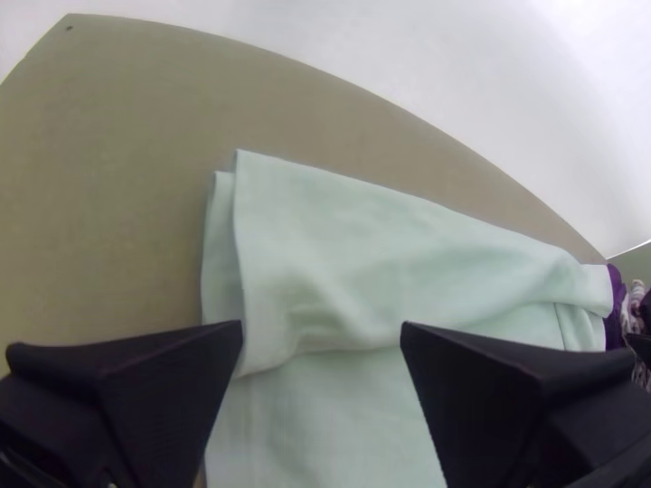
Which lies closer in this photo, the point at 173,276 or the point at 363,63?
the point at 173,276

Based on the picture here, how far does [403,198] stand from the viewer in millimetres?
212

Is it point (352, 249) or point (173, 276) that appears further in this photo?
point (352, 249)

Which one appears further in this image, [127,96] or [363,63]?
[363,63]

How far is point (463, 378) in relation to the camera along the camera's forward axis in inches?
2.86

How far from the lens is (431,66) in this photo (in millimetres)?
349

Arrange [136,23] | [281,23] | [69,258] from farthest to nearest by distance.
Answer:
1. [281,23]
2. [136,23]
3. [69,258]

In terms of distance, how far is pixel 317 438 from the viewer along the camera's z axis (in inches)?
5.76

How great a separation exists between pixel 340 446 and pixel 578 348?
0.37m

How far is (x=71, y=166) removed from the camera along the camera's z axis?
0.438 ft

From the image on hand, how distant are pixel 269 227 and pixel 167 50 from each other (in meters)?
0.18

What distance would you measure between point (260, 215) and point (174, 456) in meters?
0.12

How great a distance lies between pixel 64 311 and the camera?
0.11 metres

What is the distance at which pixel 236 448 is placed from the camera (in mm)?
128

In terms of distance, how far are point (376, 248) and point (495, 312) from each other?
0.422 ft

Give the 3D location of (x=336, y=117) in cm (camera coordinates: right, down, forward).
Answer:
(0.9, -10.3, 23.8)

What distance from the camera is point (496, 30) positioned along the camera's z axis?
27.4cm

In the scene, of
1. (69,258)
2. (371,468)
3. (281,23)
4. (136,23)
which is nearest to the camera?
(69,258)

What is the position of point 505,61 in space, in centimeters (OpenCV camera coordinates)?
(24.1, -24.5, 31.2)

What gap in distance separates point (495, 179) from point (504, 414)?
1.124 ft

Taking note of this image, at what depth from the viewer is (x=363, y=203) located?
193 mm

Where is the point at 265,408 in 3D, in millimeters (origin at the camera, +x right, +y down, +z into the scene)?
(-31, 84, 142)

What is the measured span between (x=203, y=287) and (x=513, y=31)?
0.43 metres
